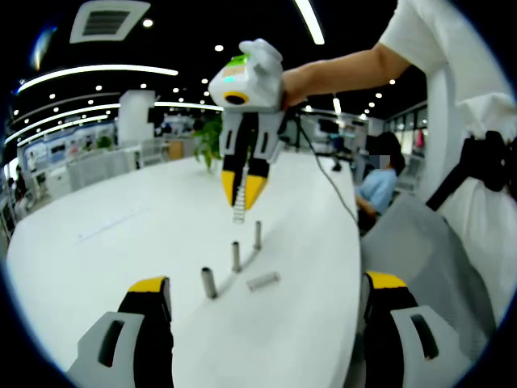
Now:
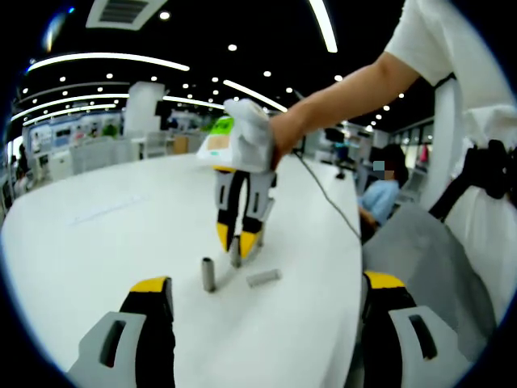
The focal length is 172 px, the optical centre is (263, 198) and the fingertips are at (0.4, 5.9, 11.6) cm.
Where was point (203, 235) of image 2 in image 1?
[202, 242]
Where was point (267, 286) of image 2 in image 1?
[268, 290]
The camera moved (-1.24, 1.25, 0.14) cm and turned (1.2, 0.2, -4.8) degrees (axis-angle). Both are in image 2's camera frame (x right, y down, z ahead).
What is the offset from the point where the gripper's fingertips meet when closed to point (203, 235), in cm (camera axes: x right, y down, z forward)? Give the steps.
Same point in image 1: (202, 242)
Lens distortion: small
With the camera's turn undone = (202, 242) rotated by (-1.2, -0.2, 4.8) degrees = (197, 241)
Shift in x = 197 - 203 = -6 px, too small to triangulate
Estimated depth ~ 32.3 cm
Right of the camera ~ -12.1 cm
Down from the camera ~ 7.5 cm
From the fingertips = (right, down, depth) - fingertips = (-12.1, 7.5, 32.3) - (0.4, 5.9, 11.6) = (-12.5, 1.6, 20.7) cm
Would the fingertips close on that exact spot? no
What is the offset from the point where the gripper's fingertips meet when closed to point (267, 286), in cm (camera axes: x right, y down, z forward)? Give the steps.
Same point in image 1: (268, 290)
Lens distortion: small
With the camera's turn undone = (268, 290) rotated by (-1.2, -0.2, 4.8) degrees = (259, 295)
Shift in y = 295 - 286 = 9 px, too small to triangulate
Estimated depth ~ 22.9 cm
Right of the camera ~ 0.6 cm
Down from the camera ~ 13.0 cm
From the fingertips = (right, down, depth) - fingertips = (0.6, 13.0, 22.9) - (0.4, 5.9, 11.6) = (0.2, 7.1, 11.3) cm
Would the fingertips close on that exact spot? no
